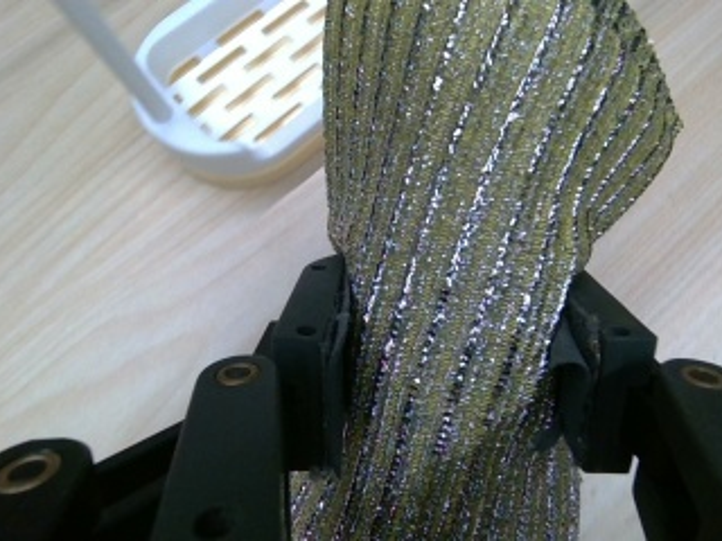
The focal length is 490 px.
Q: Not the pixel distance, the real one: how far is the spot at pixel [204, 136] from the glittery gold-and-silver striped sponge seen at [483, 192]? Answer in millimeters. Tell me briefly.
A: Estimated: 123mm.
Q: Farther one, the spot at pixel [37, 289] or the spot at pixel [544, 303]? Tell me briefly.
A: Farther: the spot at pixel [37, 289]
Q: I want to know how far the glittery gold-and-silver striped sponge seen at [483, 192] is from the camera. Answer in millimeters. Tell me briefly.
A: About 77mm.
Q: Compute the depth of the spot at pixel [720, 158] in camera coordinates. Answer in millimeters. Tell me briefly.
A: About 174mm.
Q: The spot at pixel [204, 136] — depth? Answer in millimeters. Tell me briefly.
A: Maybe 170mm.
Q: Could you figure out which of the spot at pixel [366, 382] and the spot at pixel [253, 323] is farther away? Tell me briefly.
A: I'd go with the spot at pixel [253, 323].
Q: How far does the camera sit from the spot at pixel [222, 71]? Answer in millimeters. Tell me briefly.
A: The spot at pixel [222, 71] sits about 191mm away.
